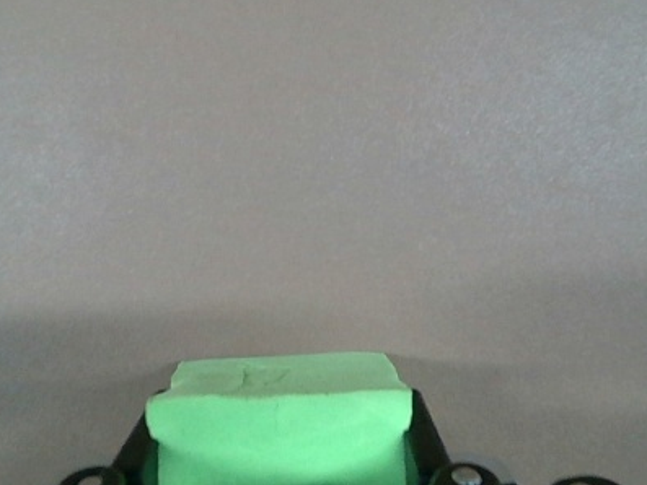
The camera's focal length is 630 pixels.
What's the front-to-back distance from the green block at <279, 448> to the point at <359, 74>, relative to the camera (inches)?
=> approx. 2.5 in
How much distance separates the camera from the point at <201, 284> (inches)?
=> approx. 7.7 in
How far back from the lens is the point at <411, 75> (inches)?
=> approx. 7.5 in
From the green block at <279, 448>, how far is the point at <131, 209> (inches)?
=> approx. 3.9 in
Between the point at <201, 284> and the point at <517, 220>, how far is it (inches)?
=> approx. 3.9 in
